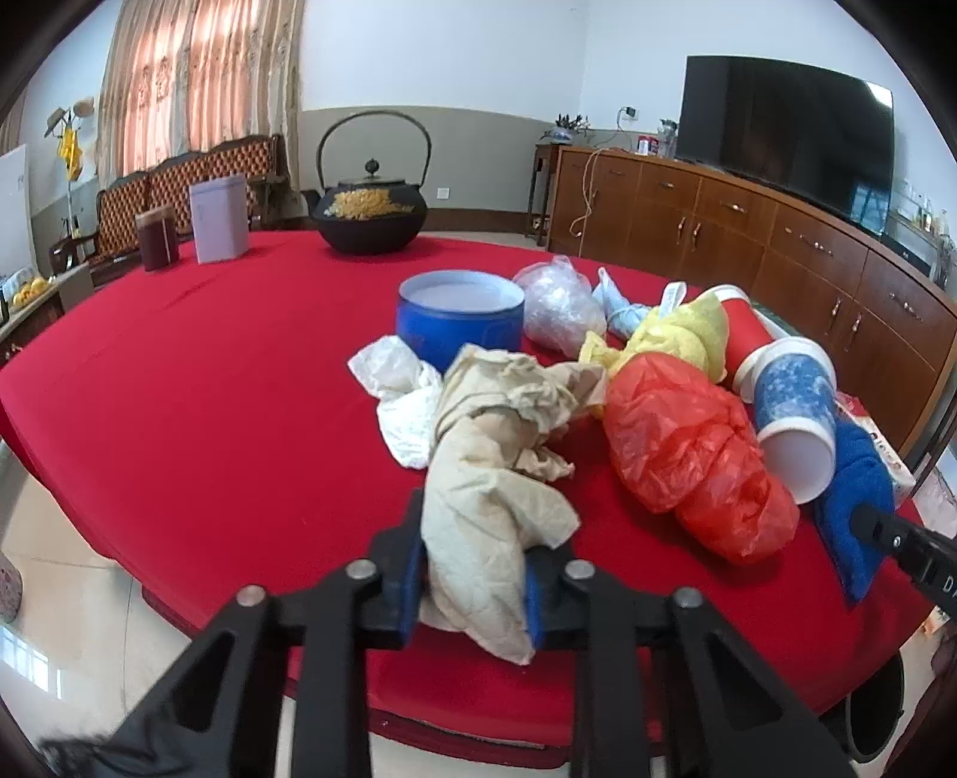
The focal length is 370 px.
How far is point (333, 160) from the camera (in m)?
1.954
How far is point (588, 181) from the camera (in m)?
1.692
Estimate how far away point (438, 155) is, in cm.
212.5
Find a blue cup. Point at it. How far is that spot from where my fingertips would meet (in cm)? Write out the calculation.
Where the fingertips would meet: pixel (466, 504), depth ≈ 13.1 cm
Blue cup: pixel (447, 309), depth ≈ 16.8 cm
Ahead = object depth − fingertip depth = 16.8 − 13.1 = 3.7 cm
Right of the fingertips ≈ -0.9 cm
Down from the fingertips ≈ -8.2 cm
Distance = √(ahead² + right² + down²) = √(3.7² + (-0.9)² + (-8.2)²) = 9.0 cm
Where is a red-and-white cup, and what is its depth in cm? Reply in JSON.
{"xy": [749, 336], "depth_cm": 20.3}
